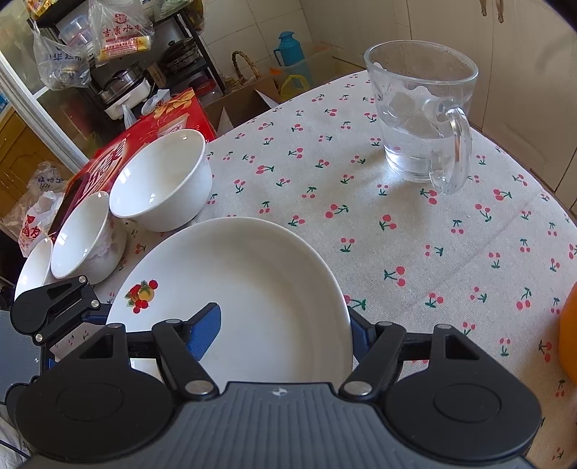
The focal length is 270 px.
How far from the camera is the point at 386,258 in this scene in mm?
174

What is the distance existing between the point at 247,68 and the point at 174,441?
1696mm

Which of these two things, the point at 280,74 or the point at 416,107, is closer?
the point at 416,107

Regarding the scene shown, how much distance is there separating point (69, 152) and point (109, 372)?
0.986 m

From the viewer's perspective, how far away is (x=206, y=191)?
23.3cm

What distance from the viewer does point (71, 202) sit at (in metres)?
0.454

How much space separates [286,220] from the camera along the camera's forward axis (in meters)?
0.215

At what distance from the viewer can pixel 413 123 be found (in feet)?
0.480

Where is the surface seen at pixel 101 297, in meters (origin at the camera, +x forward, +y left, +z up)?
(0.241, 0.192, -0.053)

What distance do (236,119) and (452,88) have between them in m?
0.914

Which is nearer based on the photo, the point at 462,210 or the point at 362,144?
the point at 462,210

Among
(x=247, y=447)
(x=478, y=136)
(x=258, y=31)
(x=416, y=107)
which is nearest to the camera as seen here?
(x=247, y=447)

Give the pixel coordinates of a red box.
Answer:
(119, 158)

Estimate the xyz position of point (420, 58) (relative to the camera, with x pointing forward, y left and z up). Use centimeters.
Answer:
(14.3, -10.5, 14.2)

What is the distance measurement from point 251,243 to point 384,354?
10.7cm

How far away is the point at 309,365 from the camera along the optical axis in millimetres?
126

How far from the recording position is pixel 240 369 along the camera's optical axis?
0.141 metres

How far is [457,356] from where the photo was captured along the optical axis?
0.223ft
